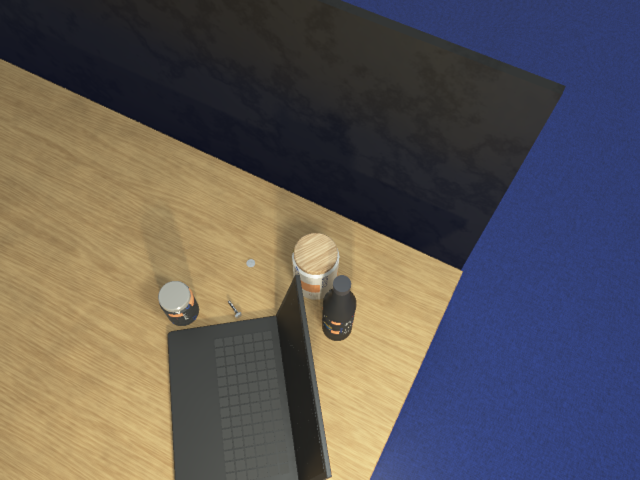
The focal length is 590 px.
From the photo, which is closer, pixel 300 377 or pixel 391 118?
pixel 300 377

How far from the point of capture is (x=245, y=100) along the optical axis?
1417mm

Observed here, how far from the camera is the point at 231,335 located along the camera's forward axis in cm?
115.5

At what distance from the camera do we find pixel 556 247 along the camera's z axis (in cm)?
194.7

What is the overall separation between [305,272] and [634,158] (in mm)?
1569

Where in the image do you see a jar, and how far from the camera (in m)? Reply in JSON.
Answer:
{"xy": [315, 264], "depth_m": 1.083}

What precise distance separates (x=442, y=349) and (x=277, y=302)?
0.779 meters

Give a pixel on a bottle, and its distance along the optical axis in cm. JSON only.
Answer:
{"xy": [339, 310], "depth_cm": 102.3}

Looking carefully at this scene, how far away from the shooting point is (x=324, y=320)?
1.097 metres

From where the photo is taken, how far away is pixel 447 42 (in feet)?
3.273

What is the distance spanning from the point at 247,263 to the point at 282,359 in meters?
0.221

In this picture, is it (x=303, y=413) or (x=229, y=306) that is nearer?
(x=303, y=413)

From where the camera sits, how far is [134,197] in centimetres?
130.1

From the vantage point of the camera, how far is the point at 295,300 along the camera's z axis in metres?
1.007

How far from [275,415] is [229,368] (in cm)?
12.5

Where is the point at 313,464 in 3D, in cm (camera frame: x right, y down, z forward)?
(-1.0, 35.4, 93.4)

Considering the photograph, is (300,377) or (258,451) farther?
(258,451)

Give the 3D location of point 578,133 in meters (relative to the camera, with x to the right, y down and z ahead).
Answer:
(0.938, -0.387, 2.148)

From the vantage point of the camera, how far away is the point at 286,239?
1260 millimetres
